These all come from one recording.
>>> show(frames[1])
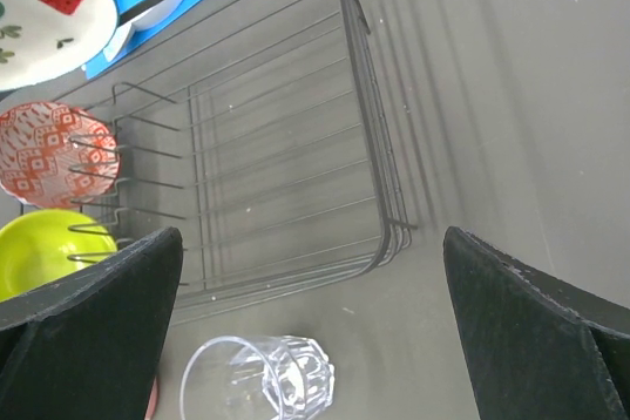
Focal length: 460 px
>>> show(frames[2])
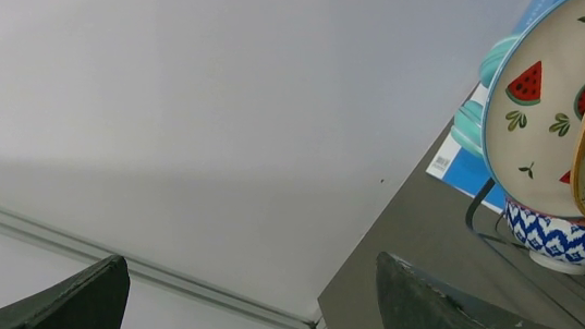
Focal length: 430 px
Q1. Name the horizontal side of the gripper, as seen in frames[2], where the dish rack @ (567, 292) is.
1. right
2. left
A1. 1

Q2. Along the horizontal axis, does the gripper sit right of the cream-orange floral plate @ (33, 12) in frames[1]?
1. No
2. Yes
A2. 2

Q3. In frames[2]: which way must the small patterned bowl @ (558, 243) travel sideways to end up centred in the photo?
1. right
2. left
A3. 2

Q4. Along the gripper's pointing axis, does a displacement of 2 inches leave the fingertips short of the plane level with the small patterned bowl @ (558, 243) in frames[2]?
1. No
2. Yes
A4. 2

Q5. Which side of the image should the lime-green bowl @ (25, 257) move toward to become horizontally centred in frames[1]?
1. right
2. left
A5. 1

